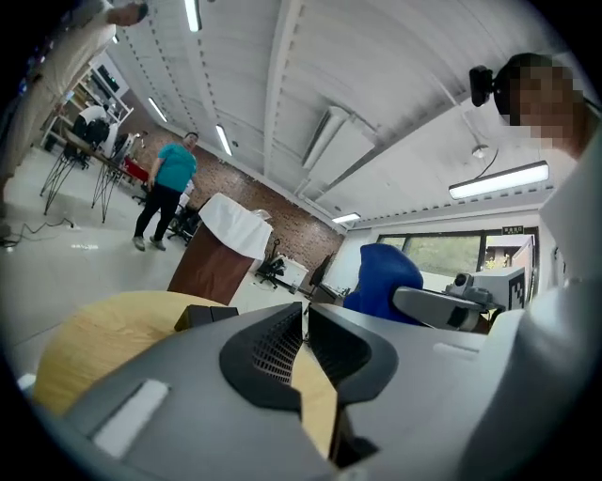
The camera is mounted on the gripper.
Which object, point (x=339, y=183) or point (x=358, y=174), has more distance to the camera? point (x=339, y=183)
How far does the camera sit from the cloth seen at (x=381, y=277)? 0.12 metres
Depth to point (x=201, y=129), please. 3.40 metres
Find out if point (x=291, y=252) is farther than 3 metres from the camera yep
please estimate depth for point (x=233, y=218) 0.73 metres
What depth would a depth sensor at the camera report for point (x=300, y=214)? 4.70 metres
